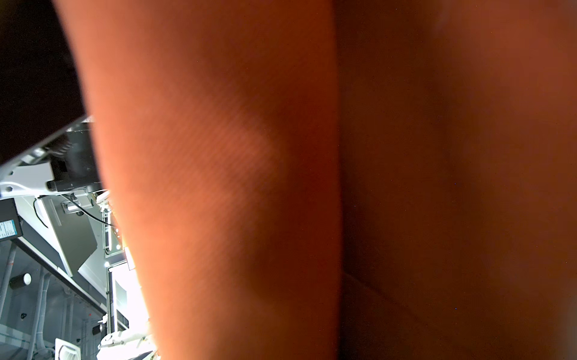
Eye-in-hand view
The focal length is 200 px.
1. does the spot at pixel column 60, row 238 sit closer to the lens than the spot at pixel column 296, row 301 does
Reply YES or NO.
NO.
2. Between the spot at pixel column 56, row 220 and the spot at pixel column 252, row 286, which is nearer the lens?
The spot at pixel column 252, row 286.
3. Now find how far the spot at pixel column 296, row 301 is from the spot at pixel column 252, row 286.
1.5 cm.
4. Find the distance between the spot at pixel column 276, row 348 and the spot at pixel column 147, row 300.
4.2 cm.
